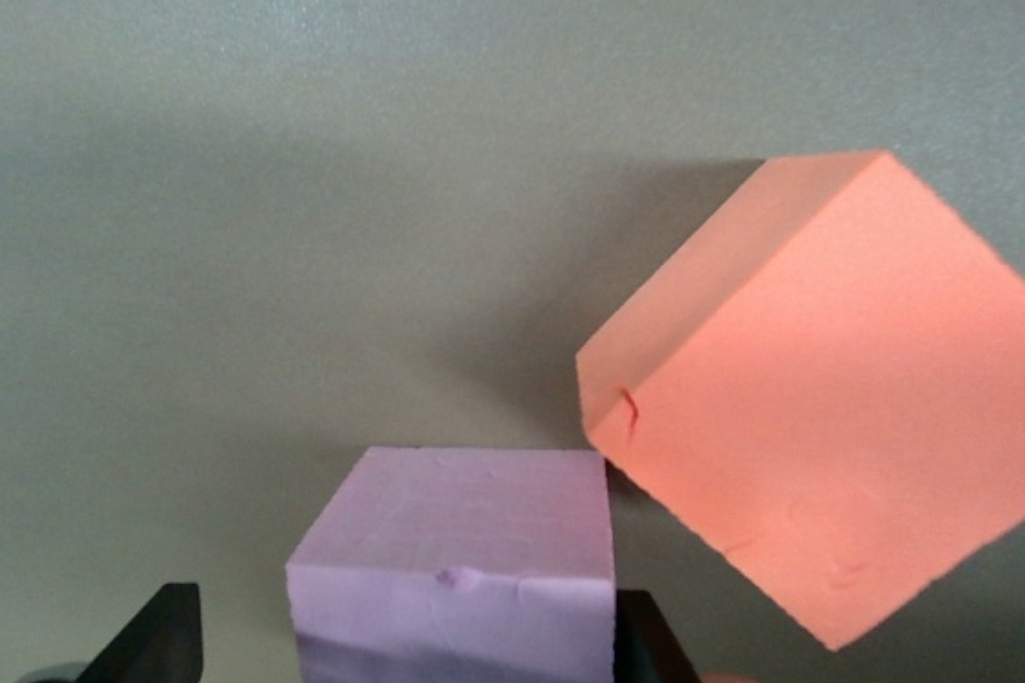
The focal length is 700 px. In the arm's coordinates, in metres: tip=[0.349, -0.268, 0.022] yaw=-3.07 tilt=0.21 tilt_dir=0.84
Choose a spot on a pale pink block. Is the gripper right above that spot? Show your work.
Pale pink block: pixel (456, 631)
Spot straight below the gripper: (408, 624)
Offset right in the picture ≈ 0.015 m
Offset up in the picture ≈ 0.020 m
Picture right, in the arm's axes = (cos(yaw), sin(yaw)) = (cos(-3.07), sin(-3.07)) = (-0.997, -0.072)
Picture up, in the arm's axes = (-sin(yaw), cos(yaw)) = (0.072, -0.997)
Move = offset right * picture right + offset up * picture up = 0.015 * (-0.997, -0.072) + 0.020 * (0.072, -0.997) = (-0.014, -0.021) m
Target = tip + move = (0.349, -0.268) + (-0.014, -0.021) = (0.335, -0.289) m
Distance to move = sqrt((-0.014)^2 + (-0.021)^2) = 0.025 m
Lined up (within 0.02 m)? 0.025 >= 0.02, so no
